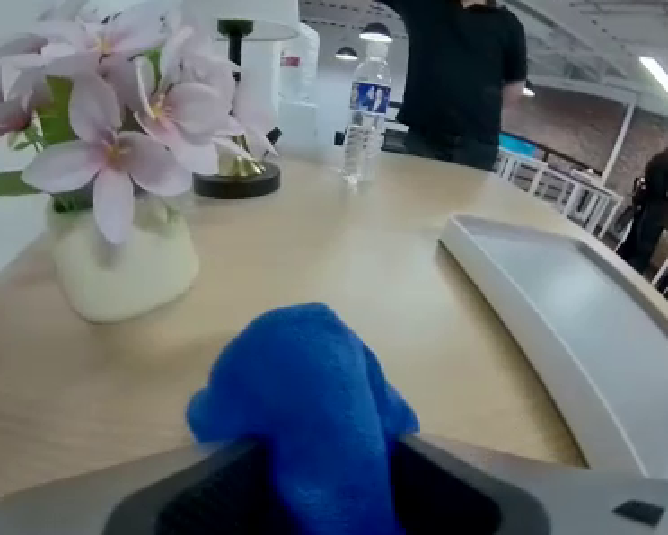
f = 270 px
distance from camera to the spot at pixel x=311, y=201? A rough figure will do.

330 millimeters.

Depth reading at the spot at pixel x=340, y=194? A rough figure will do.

366 millimeters.

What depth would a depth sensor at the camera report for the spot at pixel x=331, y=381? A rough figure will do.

78 millimeters.

